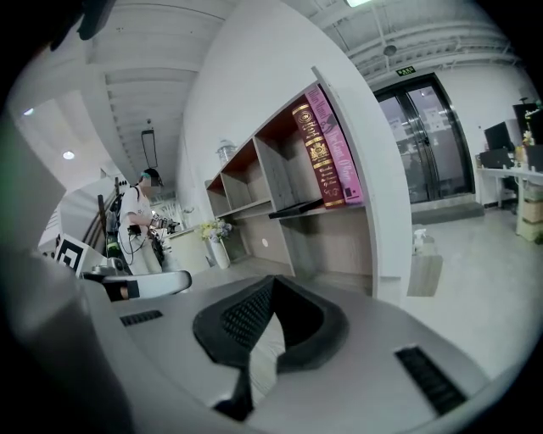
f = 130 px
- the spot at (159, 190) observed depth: 3.37 meters
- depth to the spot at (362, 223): 0.34 meters
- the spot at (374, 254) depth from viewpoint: 0.22 meters
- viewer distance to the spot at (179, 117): 1.50 meters
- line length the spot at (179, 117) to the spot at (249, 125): 2.08 meters
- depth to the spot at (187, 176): 1.84 meters
